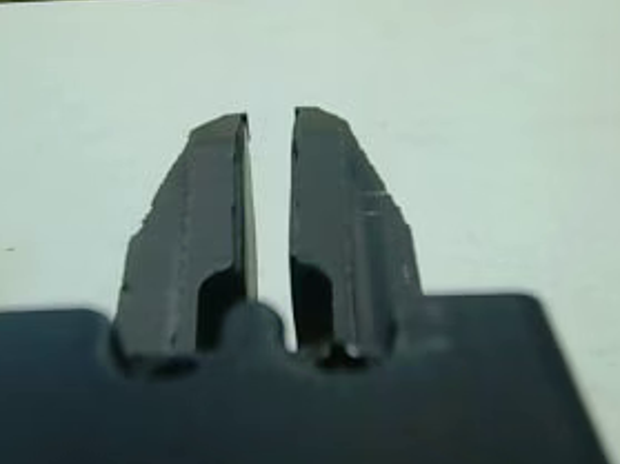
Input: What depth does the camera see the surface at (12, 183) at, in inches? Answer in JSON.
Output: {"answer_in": 11.7}
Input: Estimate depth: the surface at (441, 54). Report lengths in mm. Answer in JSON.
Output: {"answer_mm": 451}
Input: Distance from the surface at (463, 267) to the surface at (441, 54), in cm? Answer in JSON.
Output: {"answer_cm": 25.8}
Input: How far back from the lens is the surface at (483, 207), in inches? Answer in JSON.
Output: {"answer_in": 10.7}
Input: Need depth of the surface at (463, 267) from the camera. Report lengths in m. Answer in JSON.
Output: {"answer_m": 0.235}
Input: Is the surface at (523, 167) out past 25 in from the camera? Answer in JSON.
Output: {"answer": false}
